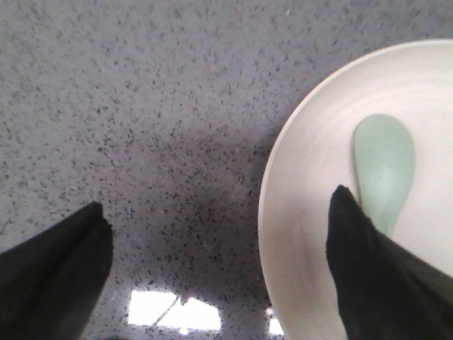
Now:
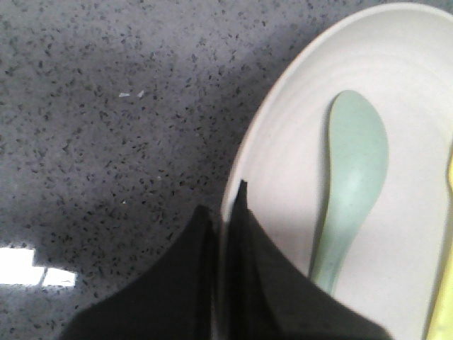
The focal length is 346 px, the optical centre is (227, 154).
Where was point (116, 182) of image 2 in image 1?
[207, 153]
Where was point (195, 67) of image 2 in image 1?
[258, 66]
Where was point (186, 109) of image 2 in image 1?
[254, 97]
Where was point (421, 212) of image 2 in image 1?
out of view
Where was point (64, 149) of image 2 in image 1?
[171, 133]
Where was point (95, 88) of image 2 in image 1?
[188, 90]
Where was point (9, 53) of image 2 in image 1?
[134, 75]
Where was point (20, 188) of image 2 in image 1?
[144, 161]
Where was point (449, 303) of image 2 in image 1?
out of view
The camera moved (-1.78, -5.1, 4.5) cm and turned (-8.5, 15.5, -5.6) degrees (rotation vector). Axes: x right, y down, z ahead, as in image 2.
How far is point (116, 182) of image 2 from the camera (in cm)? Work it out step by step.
Same point in image 1: (207, 153)
Lens distortion: small
Corrected for the turn = (207, 153) rotated by (8.5, -15.5, 5.6) degrees = (111, 93)
Parallax in y = 93 - 182 = -89 px
Pixels from centre = 93 - 154 = -61 px
Depth = (focal length * move down - pixels from centre * move ahead) / parallax = (346 * (-5.1) - (-61) * 4.5) / (-89) = (-1764.6 - (-274.5)) / (-89) = -1490.1 / (-89) = 16.7 cm
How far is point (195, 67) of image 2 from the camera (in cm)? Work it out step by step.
Same point in image 1: (258, 66)
Lens distortion: small
Corrected for the turn = (258, 66) rotated by (8.5, -15.5, 5.6) degrees = (174, 6)
Parallax in y = 6 - 67 = -61 px
Pixels from centre = 6 - 154 = -148 px
Depth = (focal length * move down - pixels from centre * move ahead) / parallax = (346 * (-5.1) - (-148) * 4.5) / (-61) = (-1764.6 - (-666)) / (-61) = -1098.6 / (-61) = 18.0 cm
